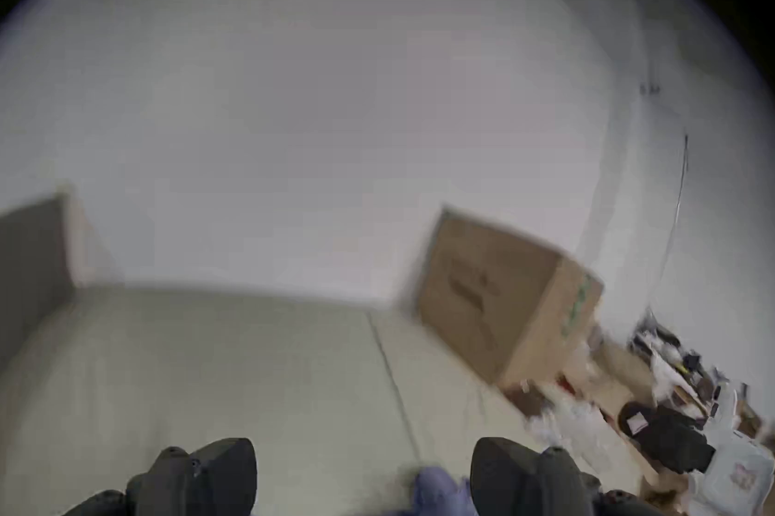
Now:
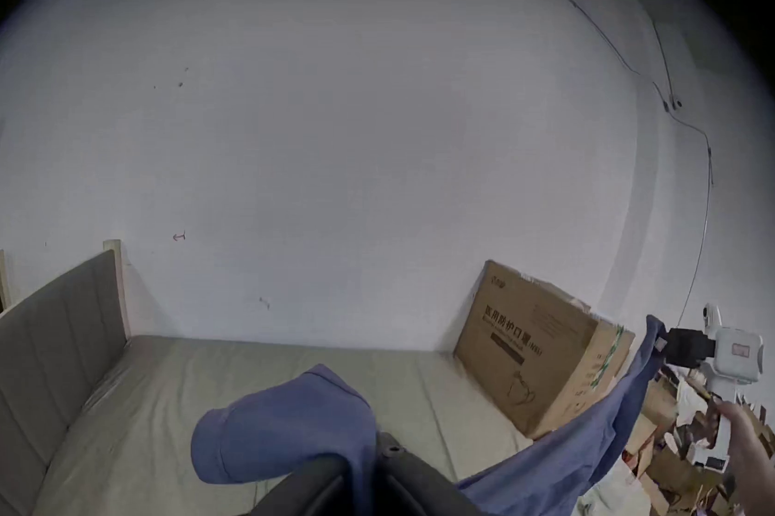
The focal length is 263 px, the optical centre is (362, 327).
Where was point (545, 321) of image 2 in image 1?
[504, 260]
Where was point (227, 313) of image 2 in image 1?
[172, 258]
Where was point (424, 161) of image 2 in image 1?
[375, 107]
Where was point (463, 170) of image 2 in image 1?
[415, 118]
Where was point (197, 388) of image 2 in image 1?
[132, 325]
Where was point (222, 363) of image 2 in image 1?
[161, 305]
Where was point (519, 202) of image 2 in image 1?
[476, 154]
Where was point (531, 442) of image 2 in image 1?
[497, 393]
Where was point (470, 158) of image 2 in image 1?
[423, 108]
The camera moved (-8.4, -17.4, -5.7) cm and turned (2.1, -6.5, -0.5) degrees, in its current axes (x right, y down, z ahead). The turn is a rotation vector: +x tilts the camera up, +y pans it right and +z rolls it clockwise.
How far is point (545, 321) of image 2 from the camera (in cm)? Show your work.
Match in image 1: (504, 260)
Lens distortion: too large to triangulate
Estimated depth ≈ 80.7 cm
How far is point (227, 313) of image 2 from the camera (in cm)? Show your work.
Match in image 1: (172, 258)
Lens distortion: too large to triangulate
Estimated depth ≈ 91.2 cm
